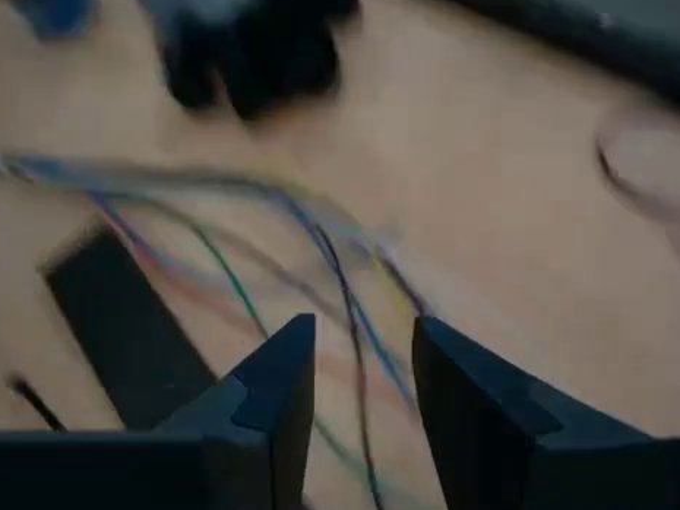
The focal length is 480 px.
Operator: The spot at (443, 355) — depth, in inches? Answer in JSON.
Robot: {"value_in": 3.3}
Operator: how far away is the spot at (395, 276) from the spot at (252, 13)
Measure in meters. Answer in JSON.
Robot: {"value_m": 0.211}
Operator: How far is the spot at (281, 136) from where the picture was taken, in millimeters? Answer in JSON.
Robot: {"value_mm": 333}
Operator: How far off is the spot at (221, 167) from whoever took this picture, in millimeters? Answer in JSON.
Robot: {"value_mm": 326}
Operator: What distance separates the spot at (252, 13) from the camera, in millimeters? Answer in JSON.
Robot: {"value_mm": 327}
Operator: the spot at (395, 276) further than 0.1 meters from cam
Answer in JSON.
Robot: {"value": true}
